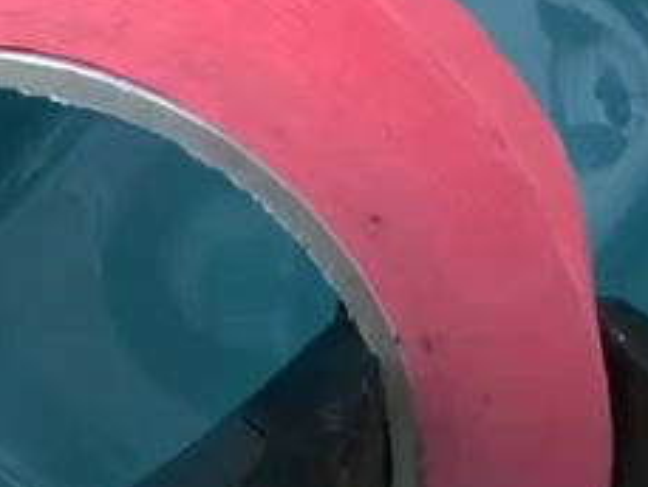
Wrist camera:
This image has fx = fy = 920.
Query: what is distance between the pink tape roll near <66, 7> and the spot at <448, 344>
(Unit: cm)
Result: The distance is about 4.2cm.
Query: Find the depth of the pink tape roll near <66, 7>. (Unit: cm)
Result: Looks like 7.4cm.
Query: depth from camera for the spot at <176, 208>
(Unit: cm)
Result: Approximately 21.0cm.
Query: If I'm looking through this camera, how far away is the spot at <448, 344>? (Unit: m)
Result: Roughly 0.079m.
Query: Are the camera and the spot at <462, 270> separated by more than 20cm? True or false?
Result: False
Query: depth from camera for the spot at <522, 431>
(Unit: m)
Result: Around 0.082m.
